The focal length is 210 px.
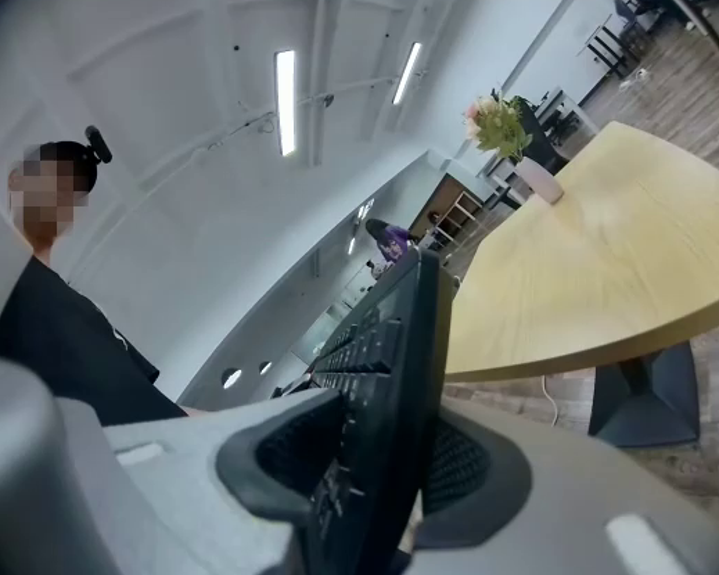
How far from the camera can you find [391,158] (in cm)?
464.5

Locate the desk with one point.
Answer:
(625, 275)

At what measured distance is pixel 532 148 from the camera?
3.250 ft

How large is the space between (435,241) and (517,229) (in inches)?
205.27

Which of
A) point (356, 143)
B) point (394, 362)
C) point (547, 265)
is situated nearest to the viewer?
point (394, 362)

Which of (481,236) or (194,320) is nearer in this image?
(194,320)

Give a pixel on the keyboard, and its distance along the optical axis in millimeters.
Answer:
(381, 435), 68 millimeters

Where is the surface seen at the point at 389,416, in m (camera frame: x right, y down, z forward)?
(0.010, 0.046, 0.068)

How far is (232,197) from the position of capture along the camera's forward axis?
2989 millimetres

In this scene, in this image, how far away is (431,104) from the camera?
4.069 m

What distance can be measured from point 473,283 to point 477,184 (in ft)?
19.876

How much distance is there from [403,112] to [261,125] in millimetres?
4171

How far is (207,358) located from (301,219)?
2795 mm

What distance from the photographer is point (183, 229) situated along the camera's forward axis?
258.3 centimetres

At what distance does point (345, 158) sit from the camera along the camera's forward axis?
4341 mm

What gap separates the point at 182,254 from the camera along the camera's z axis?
2.757 metres

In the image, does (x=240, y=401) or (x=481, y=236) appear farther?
(x=240, y=401)

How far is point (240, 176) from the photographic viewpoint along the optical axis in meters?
2.865

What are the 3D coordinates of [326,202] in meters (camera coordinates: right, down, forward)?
(-0.662, -1.651, 3.932)
